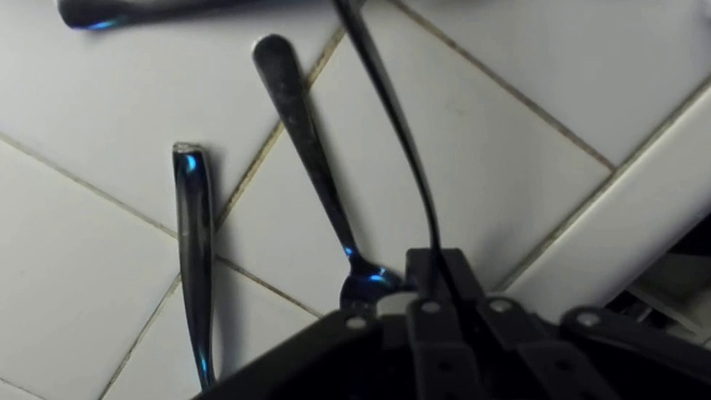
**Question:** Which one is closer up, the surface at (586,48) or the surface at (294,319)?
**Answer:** the surface at (586,48)

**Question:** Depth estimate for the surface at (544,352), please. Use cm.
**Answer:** approx. 10.2 centimetres

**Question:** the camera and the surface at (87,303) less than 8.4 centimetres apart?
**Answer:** no

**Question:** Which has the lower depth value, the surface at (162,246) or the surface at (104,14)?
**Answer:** the surface at (104,14)

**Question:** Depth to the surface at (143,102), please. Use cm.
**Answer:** approx. 17.6 centimetres

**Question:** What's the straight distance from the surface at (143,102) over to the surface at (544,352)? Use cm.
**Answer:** approx. 14.2 centimetres

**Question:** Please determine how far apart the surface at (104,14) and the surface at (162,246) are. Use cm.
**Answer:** approx. 8.2 centimetres

